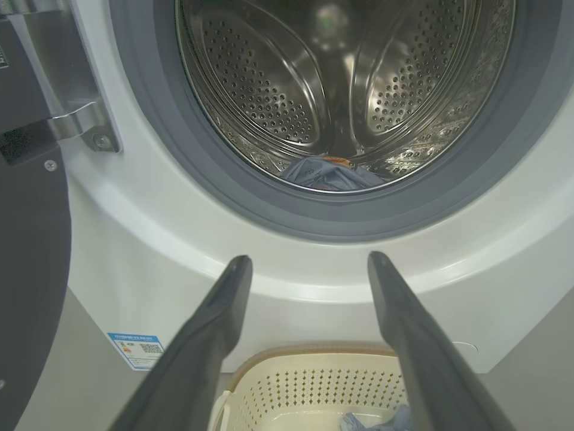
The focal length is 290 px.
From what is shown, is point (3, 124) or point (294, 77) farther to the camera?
point (294, 77)

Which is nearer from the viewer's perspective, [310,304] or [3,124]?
[3,124]

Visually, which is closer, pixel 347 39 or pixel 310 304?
pixel 310 304

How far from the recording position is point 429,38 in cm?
44.6

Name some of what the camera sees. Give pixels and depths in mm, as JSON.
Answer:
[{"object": "washing machine door", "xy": [1, 252], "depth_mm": 177}]

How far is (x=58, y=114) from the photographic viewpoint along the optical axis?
196 mm

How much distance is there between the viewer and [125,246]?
0.285m

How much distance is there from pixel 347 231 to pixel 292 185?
3.39 inches

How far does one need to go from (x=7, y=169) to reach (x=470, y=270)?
37.5 cm

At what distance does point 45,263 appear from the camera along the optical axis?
0.673ft

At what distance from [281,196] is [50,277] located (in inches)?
7.45

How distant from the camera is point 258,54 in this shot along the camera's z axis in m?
0.477

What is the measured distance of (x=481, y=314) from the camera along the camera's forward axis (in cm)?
32.7

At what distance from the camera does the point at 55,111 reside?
0.193 meters

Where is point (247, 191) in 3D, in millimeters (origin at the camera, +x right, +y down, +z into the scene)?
(-35, -21, 263)

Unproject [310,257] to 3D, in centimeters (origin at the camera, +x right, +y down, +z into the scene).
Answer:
(2.5, 4.5, 30.8)

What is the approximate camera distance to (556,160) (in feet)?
0.715

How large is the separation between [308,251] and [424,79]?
388 mm
